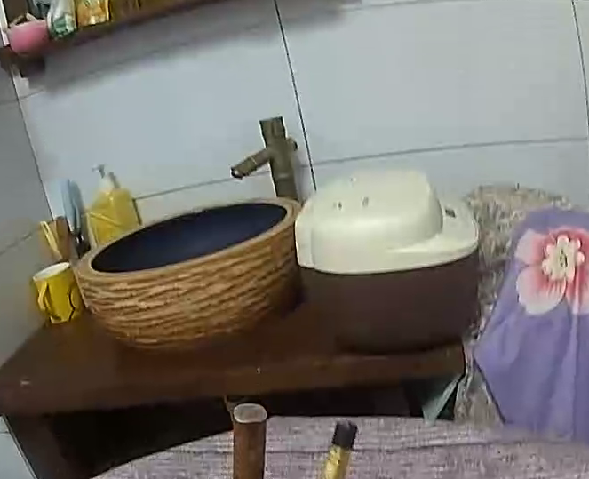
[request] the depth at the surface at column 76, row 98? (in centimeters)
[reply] 109.9 cm or so.
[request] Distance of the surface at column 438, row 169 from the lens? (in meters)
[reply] I'd say 1.090 m.
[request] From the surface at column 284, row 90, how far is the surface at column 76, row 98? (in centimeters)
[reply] About 44.5 cm, straight-line.
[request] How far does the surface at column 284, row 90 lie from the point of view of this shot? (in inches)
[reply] It's about 42.1 in away.
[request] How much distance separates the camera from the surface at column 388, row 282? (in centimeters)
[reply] Close to 63.3 cm.
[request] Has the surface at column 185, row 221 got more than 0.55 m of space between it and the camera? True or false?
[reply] True.
